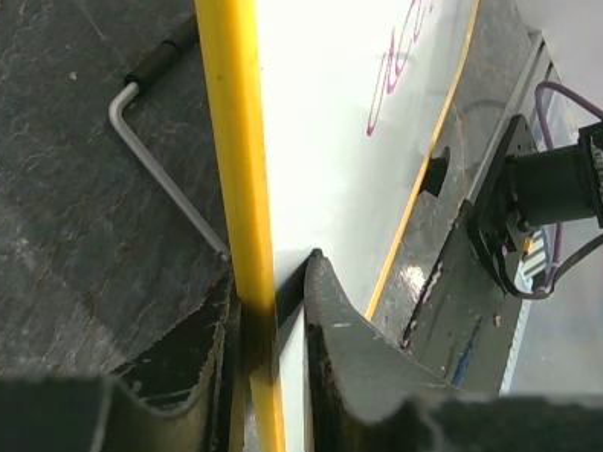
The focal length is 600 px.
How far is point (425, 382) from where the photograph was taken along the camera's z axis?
88mm

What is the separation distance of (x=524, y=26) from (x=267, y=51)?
0.70 metres

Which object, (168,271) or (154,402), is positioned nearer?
(154,402)

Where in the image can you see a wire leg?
[150, 162]

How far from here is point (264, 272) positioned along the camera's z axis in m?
0.11

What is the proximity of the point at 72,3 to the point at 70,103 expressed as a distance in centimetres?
3.9

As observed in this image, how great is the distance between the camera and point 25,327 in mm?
184

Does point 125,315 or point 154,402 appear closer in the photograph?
point 154,402

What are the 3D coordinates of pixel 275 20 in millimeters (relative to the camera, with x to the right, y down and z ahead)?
(-4, -29, 84)

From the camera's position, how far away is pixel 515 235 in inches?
19.47

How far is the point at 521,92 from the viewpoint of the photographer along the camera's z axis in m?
0.63

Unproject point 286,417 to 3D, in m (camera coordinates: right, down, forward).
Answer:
(-0.004, 0.051, 0.162)

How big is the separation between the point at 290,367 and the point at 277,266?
0.04 meters

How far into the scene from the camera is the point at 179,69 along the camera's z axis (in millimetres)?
252

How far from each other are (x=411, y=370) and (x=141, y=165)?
0.16m

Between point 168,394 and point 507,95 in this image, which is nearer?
point 168,394

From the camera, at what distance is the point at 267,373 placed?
0.14 metres

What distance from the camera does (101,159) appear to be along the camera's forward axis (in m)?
0.21
